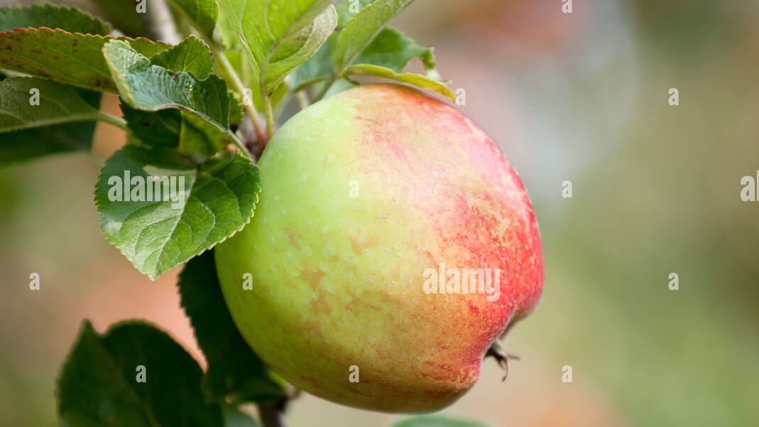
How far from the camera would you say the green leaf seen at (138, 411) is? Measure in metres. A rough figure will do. ~0.28 metres
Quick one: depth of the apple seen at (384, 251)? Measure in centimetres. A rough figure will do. ~22 centimetres
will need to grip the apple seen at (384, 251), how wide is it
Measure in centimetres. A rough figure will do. ~7 centimetres
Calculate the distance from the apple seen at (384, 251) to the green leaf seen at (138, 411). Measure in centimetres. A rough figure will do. ~10 centimetres
